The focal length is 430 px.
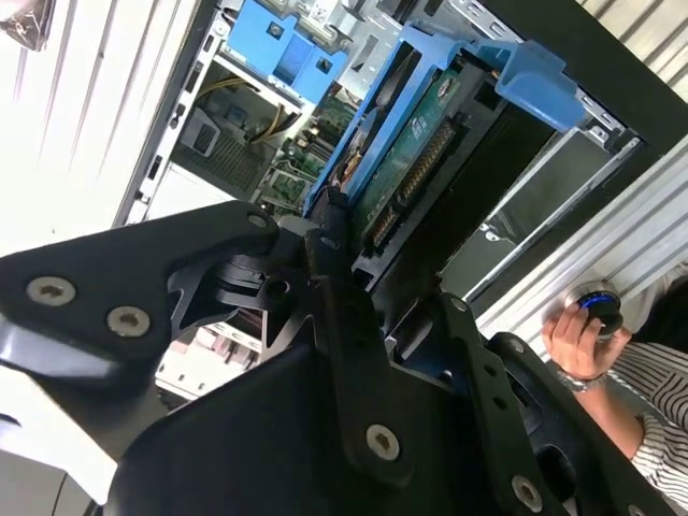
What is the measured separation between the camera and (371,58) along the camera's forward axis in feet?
1.067

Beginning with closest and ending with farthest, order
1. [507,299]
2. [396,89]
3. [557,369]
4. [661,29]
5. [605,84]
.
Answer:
1. [396,89]
2. [605,84]
3. [661,29]
4. [507,299]
5. [557,369]

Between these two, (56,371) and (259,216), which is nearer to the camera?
(56,371)

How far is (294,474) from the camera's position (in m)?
0.061

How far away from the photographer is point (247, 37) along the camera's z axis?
0.315 meters

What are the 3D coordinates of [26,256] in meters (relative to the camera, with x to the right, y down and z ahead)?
(-0.051, 0.000, 0.068)

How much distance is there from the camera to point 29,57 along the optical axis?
1.632 ft

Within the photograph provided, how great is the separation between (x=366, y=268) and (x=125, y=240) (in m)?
0.072

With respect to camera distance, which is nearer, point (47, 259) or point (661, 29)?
point (47, 259)

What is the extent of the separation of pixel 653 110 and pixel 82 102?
1.966ft

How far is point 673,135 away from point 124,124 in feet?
1.894

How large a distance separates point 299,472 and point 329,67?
31.4 cm

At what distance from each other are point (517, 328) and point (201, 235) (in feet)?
2.194

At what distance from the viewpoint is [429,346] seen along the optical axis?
0.382 ft

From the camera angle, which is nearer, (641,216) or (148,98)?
(148,98)

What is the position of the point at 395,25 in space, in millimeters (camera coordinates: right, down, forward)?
(39, -170, 311)

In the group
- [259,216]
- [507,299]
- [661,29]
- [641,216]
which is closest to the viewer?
[259,216]

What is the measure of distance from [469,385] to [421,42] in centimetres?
12.0

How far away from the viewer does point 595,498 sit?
0.266 feet

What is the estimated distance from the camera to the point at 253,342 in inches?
19.10

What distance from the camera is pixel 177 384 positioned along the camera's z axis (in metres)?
0.809

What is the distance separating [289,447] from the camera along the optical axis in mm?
64

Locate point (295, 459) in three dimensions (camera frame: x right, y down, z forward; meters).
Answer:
(-0.007, 0.030, 0.063)
